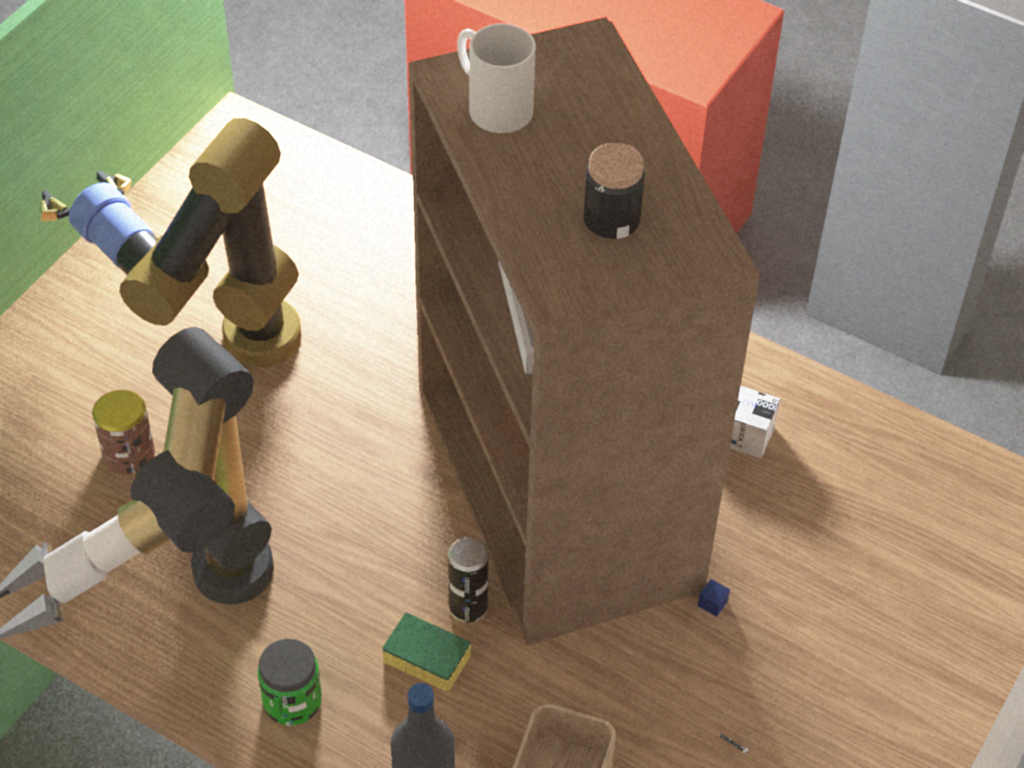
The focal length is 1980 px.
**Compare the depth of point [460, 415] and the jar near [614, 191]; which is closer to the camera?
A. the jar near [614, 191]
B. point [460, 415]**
A.

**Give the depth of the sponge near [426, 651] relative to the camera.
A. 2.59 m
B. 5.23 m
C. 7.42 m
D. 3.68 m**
A.

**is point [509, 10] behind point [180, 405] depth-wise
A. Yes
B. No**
A.

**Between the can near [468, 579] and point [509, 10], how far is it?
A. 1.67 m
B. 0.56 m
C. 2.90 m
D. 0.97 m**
A.

